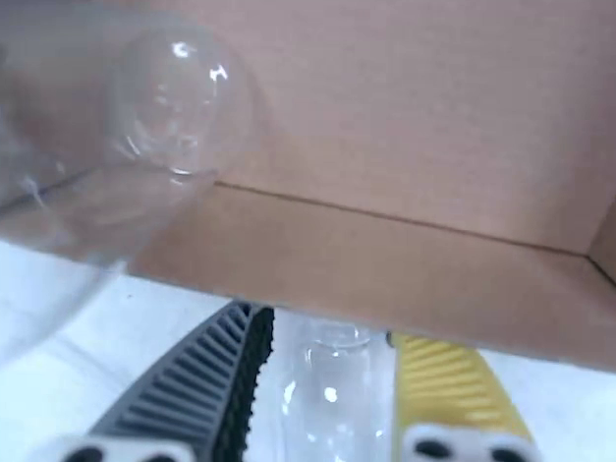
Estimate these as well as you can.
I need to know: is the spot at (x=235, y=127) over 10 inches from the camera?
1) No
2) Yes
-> 1)
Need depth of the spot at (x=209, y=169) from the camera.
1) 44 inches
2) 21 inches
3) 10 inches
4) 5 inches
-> 4)
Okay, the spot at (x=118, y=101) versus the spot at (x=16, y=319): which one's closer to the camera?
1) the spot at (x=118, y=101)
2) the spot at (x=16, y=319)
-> 1)
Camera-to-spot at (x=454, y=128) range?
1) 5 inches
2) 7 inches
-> 1)
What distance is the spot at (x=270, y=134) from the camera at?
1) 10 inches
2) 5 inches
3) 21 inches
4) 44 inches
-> 2)
